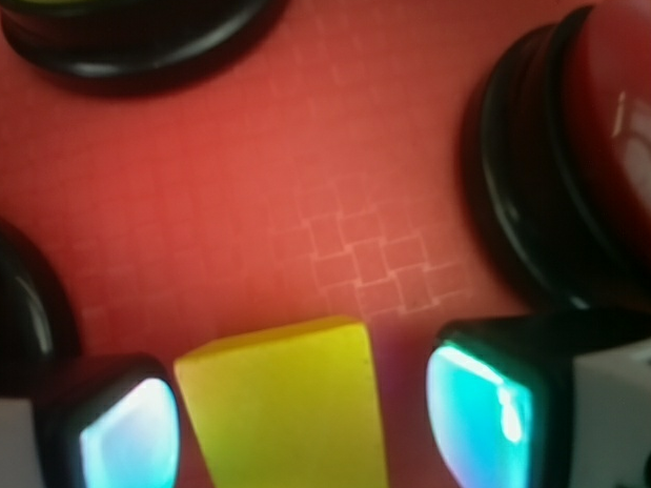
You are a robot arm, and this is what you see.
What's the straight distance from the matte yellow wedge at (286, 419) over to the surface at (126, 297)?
48 mm
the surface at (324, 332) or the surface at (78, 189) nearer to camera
the surface at (324, 332)
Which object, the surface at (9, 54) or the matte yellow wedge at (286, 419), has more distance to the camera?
the surface at (9, 54)
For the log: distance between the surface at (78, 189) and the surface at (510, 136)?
99 mm
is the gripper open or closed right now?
it's open
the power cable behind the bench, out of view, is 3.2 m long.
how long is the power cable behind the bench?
the power cable is 3.2 m long.
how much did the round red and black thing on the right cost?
can't tell from a photo
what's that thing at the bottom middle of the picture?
it's a plain yellow block.
